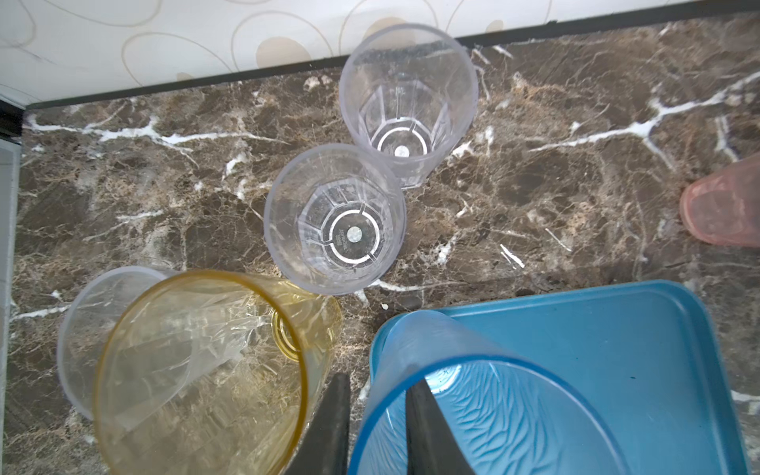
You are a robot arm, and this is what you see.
How far in the gripper's pointing direction does the tray at (626, 340) lie beyond the fingertips, in inches? -> 3.7 inches.
How far in the gripper's pointing direction does the frosted grey tumbler at (413, 65) lie beyond the fingertips, in inches? -> 6.2 inches.
From the jaws, how far left or right is the tray at (626, 340), in inches? -> Right: 8.0 inches.
Determine the lateral and vertical displacement of the end effector required to align it with the frosted grey tumbler at (413, 65) in the gripper's own frame. (in inches) -> Right: 1.1 inches; up: 4.1 inches.
